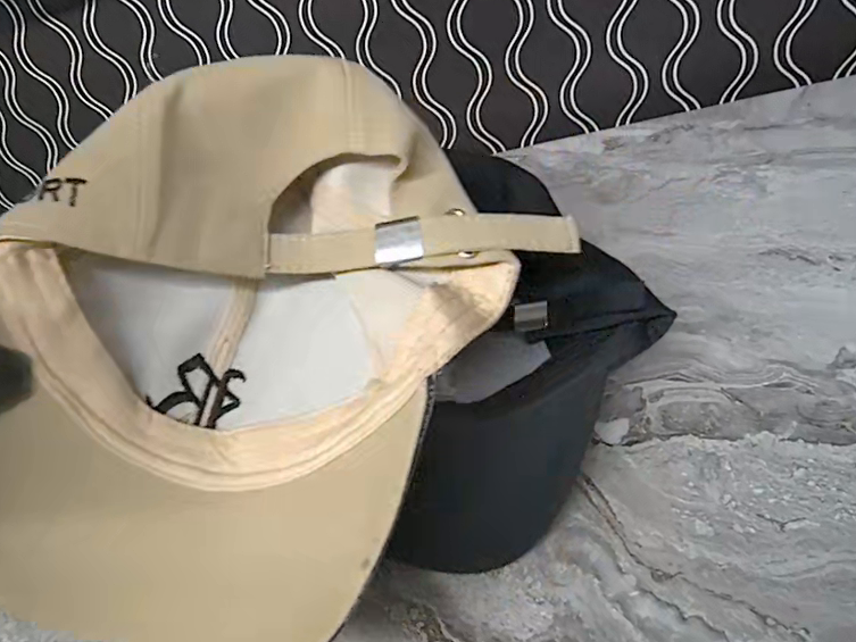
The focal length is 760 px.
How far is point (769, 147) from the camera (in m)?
0.59
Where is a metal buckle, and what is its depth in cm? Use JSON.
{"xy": [401, 242], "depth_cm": 36.9}
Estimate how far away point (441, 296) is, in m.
0.36
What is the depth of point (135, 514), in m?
0.33
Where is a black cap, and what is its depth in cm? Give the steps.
Pixel: (514, 431)
Edges: (427, 566), (611, 257)
Apparent size = √((611 - 427)² + (566 - 257)²) = 360 px
Actual size ≈ 20.8 cm
Depth = focal length · actual size / apparent size = 760 · 20.8 / 360 = 43.9 cm
